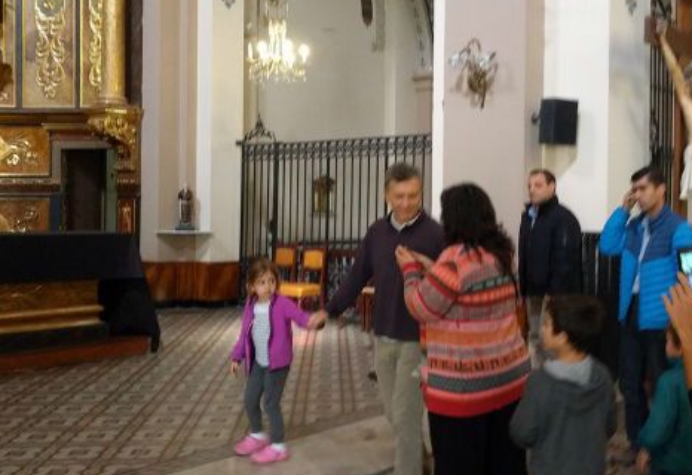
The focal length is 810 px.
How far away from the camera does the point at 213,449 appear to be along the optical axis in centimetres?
438

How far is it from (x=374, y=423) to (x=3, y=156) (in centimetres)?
838

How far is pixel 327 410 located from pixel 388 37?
11.1 meters

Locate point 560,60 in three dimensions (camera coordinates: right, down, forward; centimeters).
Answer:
(184, -152, 682)

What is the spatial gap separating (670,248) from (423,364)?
4.62ft

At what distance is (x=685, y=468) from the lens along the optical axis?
2.66 metres

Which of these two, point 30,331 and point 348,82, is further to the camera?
point 348,82

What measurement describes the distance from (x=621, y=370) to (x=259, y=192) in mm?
8245

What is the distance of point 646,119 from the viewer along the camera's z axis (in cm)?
720

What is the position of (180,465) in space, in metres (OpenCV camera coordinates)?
(-0.82, 1.14, 4.08)

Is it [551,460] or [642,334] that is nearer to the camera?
[551,460]

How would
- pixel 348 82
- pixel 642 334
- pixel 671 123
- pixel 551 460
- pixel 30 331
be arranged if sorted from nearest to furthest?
pixel 551 460 → pixel 642 334 → pixel 30 331 → pixel 671 123 → pixel 348 82

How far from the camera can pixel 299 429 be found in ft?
15.8

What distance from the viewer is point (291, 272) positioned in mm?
10847

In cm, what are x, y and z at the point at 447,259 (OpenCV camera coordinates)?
(34, 7, 272)

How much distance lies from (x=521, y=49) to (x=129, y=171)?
6416mm

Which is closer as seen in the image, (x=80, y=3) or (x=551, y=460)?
(x=551, y=460)

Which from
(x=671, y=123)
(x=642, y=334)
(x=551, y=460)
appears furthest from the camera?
(x=671, y=123)

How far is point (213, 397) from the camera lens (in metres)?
5.62

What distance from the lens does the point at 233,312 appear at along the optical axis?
10665mm

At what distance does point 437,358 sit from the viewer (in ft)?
9.02

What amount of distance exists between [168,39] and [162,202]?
2204mm

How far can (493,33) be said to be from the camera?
6.66m
